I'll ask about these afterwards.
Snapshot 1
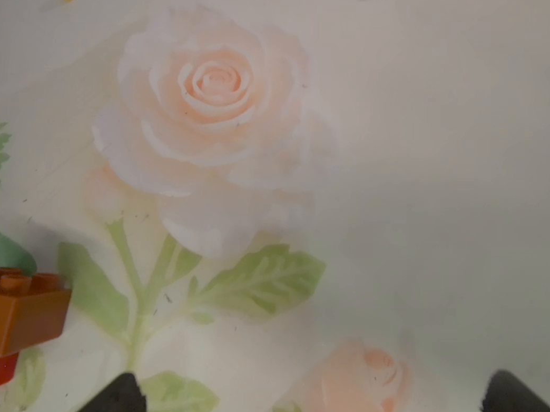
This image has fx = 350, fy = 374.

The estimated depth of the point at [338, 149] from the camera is 17 cm.
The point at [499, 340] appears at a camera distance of 16 cm.
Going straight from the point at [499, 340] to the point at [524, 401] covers 10 cm.
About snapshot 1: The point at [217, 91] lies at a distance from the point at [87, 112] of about 6 cm.
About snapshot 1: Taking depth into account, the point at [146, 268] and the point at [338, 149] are 10 cm apart.
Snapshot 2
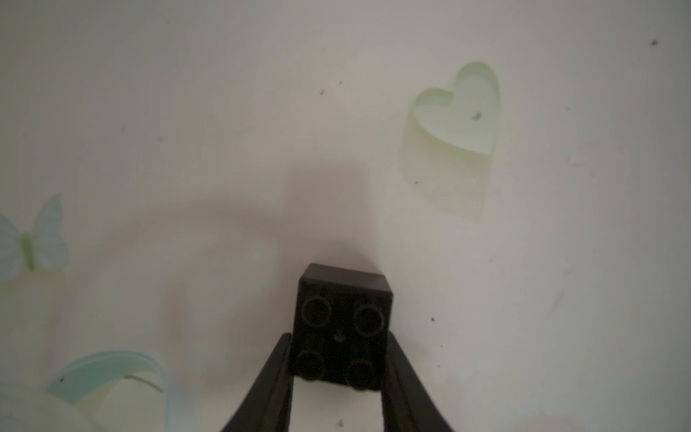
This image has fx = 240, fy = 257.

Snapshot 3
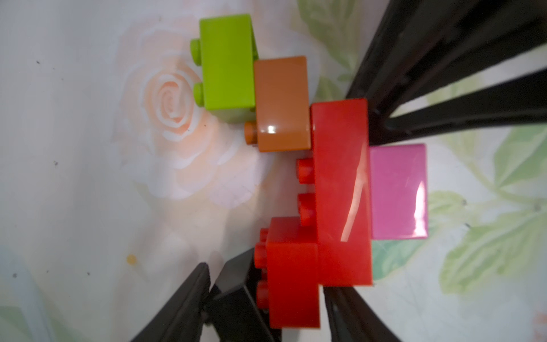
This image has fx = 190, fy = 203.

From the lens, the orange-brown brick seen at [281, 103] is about 8 cm away.
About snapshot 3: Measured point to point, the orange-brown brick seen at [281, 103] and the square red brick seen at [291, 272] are 6 cm apart.
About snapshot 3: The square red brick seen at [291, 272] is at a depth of 7 cm.
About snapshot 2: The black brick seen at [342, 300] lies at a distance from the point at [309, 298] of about 1 cm.
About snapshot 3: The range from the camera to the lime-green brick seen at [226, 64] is 8 cm.
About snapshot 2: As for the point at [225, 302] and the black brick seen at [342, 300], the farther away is the point at [225, 302].
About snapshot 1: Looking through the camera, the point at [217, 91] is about 18 cm away.
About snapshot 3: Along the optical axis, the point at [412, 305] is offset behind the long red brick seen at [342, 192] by 3 cm.
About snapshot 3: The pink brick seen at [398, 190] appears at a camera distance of 7 cm.
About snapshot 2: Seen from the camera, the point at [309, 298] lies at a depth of 8 cm.
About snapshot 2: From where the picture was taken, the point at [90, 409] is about 11 cm away.
